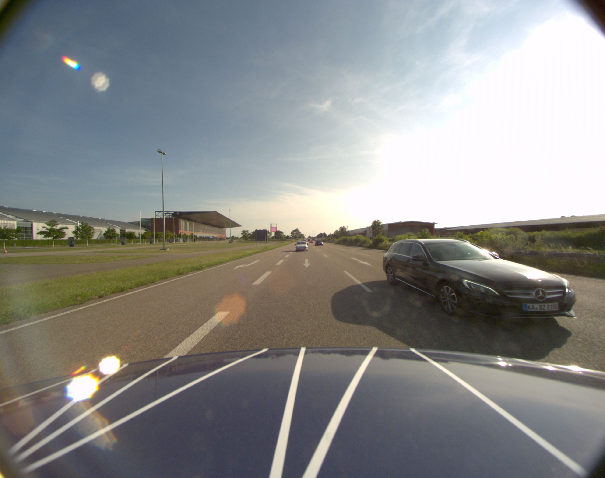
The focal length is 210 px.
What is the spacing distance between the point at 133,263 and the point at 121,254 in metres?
16.3

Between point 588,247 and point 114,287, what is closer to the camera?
point 114,287

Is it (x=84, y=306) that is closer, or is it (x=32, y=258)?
(x=84, y=306)

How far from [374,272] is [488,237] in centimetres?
852

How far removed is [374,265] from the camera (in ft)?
27.3

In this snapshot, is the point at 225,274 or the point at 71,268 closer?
the point at 225,274

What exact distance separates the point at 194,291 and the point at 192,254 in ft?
108

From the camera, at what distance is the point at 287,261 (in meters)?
16.8

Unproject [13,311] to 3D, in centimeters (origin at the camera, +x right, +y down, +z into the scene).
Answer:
(-793, 192, 580)

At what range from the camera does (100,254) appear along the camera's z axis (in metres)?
34.0

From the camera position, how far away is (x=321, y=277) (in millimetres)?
9359

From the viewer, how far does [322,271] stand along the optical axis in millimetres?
10888

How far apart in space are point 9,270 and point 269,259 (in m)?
21.1

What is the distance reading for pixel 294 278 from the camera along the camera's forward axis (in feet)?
30.3

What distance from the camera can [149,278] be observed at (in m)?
10.3

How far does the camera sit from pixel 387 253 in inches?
311

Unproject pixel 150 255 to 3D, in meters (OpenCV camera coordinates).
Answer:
(-24.31, 2.20, 33.69)

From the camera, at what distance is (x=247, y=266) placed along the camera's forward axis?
14075mm

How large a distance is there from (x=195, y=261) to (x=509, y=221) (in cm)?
10320

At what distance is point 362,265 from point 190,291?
359 inches

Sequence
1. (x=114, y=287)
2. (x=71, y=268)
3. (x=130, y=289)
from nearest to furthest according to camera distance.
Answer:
(x=130, y=289) → (x=114, y=287) → (x=71, y=268)

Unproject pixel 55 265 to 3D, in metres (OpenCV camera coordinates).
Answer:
(-24.65, 2.38, 21.09)

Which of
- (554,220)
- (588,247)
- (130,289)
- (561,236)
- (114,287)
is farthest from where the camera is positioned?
(554,220)
